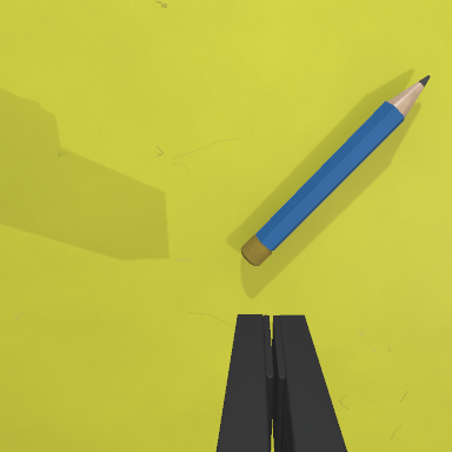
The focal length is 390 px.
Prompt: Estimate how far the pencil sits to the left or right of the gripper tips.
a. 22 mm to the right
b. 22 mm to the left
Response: a. 22 mm to the right

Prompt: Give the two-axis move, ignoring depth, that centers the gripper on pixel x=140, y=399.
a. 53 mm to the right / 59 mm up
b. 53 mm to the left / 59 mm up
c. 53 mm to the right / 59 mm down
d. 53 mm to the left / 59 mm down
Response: d. 53 mm to the left / 59 mm down

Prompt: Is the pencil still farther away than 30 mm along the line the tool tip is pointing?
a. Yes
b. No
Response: a. Yes

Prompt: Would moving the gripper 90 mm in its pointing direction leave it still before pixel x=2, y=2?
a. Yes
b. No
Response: b. No

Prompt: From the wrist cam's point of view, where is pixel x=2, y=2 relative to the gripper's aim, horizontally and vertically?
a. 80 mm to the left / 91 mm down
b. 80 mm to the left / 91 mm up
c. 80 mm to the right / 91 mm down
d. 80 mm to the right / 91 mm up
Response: b. 80 mm to the left / 91 mm up

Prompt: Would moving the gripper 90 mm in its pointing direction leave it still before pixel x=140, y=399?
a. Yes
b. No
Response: b. No

